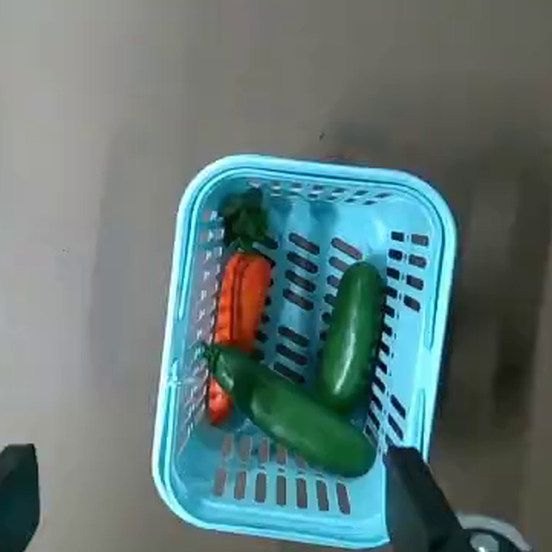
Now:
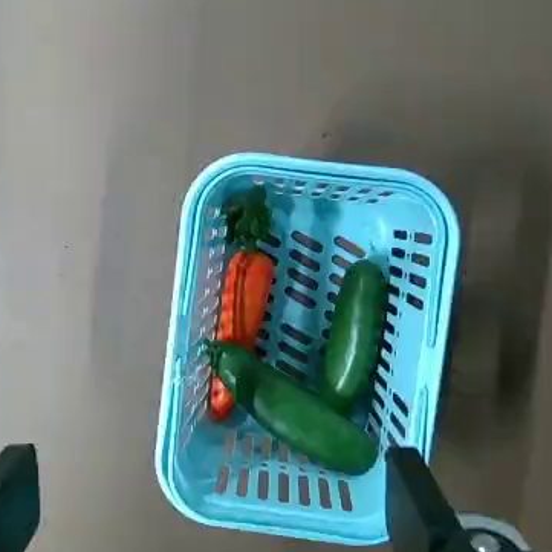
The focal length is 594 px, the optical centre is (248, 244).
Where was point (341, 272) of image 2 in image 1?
[339, 274]
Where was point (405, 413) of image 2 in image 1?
[403, 415]
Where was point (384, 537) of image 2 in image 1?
[384, 539]
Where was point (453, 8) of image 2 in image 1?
[449, 9]
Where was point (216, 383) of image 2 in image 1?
[213, 385]
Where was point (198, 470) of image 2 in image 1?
[195, 472]
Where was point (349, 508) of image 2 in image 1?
[347, 511]
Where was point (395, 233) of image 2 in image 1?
[392, 234]
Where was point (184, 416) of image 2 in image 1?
[181, 419]
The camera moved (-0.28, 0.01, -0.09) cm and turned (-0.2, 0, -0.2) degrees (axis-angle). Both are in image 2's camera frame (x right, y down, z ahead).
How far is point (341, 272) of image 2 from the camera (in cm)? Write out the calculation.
Same point in image 1: (339, 274)
Lens distortion: small
With the camera's turn undone = (339, 274) rotated by (0.2, 0, 0.2) degrees = (339, 272)
Shift in x = 339 − 341 = -2 px, too small to triangulate
Depth by eye ≈ 57.3 cm
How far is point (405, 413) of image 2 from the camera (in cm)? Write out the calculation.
Same point in image 1: (403, 415)
Lens distortion: small
With the camera's turn undone = (403, 415) rotated by (0.2, 0, 0.2) degrees = (402, 413)
Shift in x = 402 − 405 = -3 px, too small to triangulate
Depth by eye ≈ 45.8 cm
